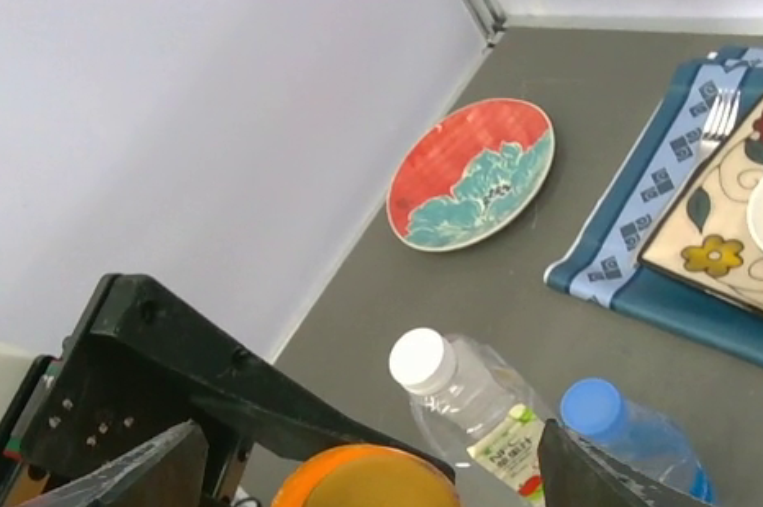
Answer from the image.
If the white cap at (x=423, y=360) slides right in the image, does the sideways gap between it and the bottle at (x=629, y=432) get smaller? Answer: yes
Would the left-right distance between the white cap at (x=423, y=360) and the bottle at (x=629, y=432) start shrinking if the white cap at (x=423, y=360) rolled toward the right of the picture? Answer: yes
